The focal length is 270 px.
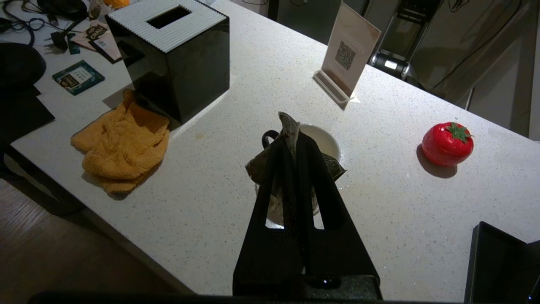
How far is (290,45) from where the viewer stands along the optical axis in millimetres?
651

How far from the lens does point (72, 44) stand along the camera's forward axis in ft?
1.901

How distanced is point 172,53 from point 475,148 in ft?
1.881

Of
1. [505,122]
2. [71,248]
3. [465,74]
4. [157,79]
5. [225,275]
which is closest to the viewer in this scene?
[225,275]

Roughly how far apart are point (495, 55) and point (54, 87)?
5.214 ft

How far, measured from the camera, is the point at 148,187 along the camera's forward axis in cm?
42.2

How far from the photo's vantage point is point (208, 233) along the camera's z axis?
39.2 cm

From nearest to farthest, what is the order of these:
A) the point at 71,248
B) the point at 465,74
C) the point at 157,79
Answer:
the point at 157,79, the point at 71,248, the point at 465,74

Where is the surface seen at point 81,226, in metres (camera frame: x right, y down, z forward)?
(-0.824, 0.323, 1.174)

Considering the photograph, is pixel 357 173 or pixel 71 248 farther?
pixel 71 248

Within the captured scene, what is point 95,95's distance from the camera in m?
0.511

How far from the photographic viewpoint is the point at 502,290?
349 millimetres

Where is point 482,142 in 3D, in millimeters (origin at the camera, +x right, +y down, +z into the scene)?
(424, -19, 530)

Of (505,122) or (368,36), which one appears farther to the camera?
(505,122)

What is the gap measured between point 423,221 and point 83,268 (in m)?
1.258

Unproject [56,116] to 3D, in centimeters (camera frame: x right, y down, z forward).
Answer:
(-37.8, -6.3, 47.5)

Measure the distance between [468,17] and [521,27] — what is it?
24.7 centimetres

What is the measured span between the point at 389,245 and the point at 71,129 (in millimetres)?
555

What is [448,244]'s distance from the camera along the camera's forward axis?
0.405 meters

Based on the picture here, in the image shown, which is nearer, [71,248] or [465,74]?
[71,248]

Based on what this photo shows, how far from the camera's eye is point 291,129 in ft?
0.387

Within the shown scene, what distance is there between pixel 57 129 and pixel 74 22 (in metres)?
0.315

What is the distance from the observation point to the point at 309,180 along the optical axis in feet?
0.312
